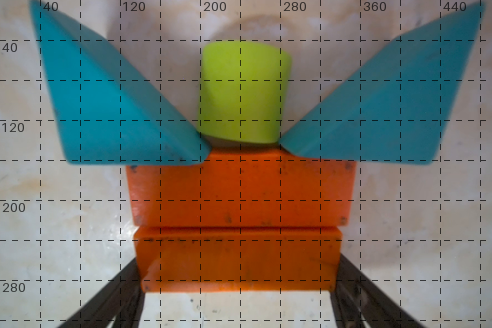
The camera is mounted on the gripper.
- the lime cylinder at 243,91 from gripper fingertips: 8.0 centimetres
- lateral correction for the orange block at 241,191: 0.4 centimetres to the right
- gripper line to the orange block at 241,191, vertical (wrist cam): 4.5 centimetres up
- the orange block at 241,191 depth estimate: 7.3 centimetres
